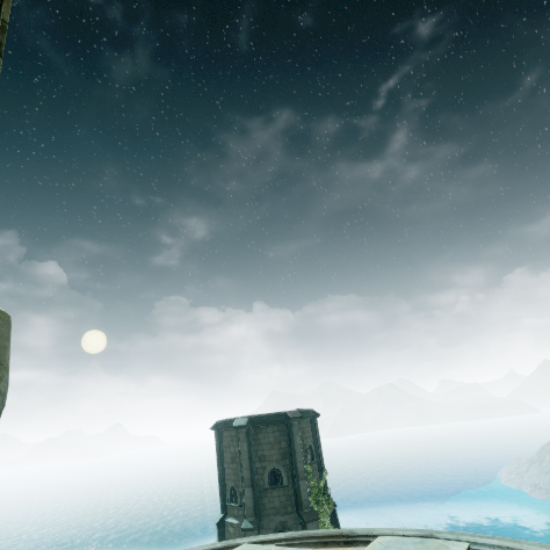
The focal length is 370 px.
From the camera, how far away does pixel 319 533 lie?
166 inches

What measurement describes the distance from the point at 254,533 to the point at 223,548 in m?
19.6

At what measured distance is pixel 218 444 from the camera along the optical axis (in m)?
24.1

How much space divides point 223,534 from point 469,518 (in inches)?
2138

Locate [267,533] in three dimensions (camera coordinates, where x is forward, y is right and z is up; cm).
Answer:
(2030, -51, -1457)

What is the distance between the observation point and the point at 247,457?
21.8 meters

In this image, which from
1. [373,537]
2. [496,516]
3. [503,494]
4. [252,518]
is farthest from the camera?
[503,494]

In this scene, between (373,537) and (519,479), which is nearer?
(373,537)

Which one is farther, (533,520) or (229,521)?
(533,520)

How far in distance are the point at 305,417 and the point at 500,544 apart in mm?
21815

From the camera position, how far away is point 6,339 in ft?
14.5

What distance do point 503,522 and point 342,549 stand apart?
66.2m

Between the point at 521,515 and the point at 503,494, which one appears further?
the point at 503,494

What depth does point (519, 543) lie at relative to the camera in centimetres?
331

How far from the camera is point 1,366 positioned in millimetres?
4143

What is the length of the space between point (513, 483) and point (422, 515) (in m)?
15.8

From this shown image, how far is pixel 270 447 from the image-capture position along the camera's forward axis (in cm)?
2225

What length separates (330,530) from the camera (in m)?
4.32

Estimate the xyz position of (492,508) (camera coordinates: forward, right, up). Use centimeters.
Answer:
(5793, 3356, -3651)

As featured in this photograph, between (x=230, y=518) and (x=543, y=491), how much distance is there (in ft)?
182

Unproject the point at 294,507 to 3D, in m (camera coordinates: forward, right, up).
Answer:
(21.20, 1.03, -13.63)

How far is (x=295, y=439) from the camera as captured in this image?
22434 mm

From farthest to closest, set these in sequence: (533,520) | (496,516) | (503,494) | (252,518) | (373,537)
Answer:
(503,494) → (496,516) → (533,520) → (252,518) → (373,537)
